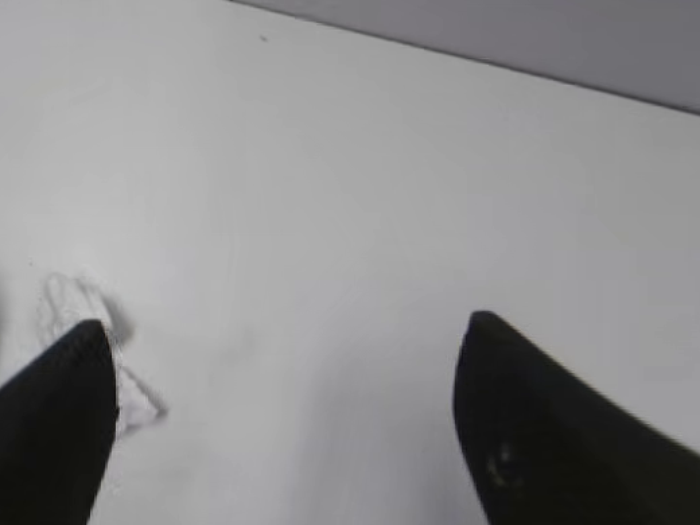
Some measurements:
Input: Tell me the sideways offset of the crumpled tissue at (81, 306) relative to the end effector. No need to be exact.
Output: Around 11 cm to the left.
Input: Along the approach direction, how far must the gripper still advance to reach the crumpled tissue at (81, 306)? No need to be exact.
Output: Something like 22 cm.
